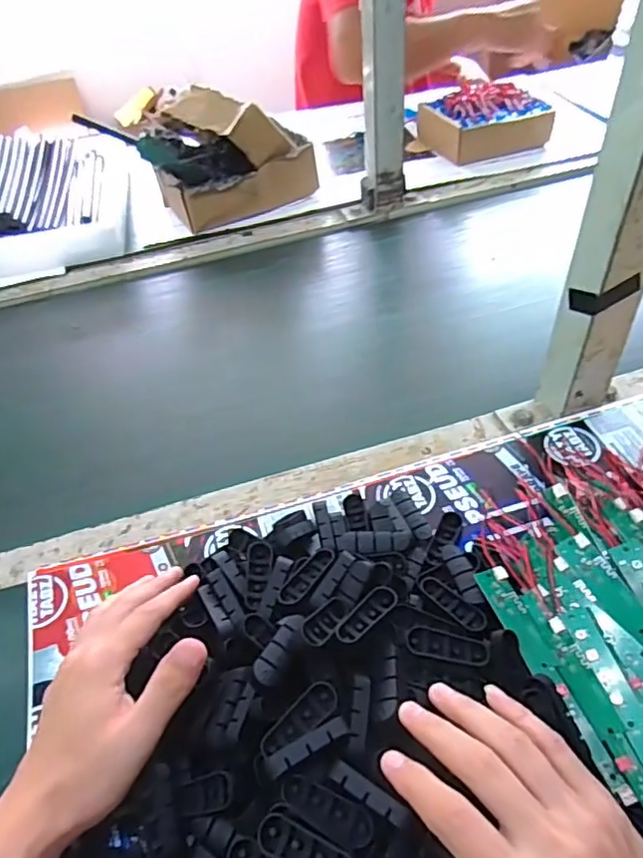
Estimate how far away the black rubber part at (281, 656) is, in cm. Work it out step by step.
Edges: (302, 617), (258, 685)
Physical size: about 4.7 cm
Size in pixels = sqrt((302 - 258)^2 + (685 - 617)^2) = 81 px
Focal length: about 590 px
Depth = focal length * physical size / size in pixels = 590 * 4.7 / 81 = 34.2 cm
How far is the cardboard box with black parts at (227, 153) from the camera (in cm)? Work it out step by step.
Edges: (137, 148), (314, 148)
Physical size: about 25.6 cm
Size in pixels = 314 - 137 = 177 px
Depth = focal length * physical size / size in pixels = 590 * 25.6 / 177 = 85.3 cm
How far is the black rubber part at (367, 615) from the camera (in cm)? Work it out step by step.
Edges: (340, 641), (392, 589)
Physical size: about 4.5 cm
Size in pixels = sqrt((392 - 340)^2 + (641 - 589)^2) = 74 px
Depth = focal length * physical size / size in pixels = 590 * 4.5 / 74 = 35.9 cm
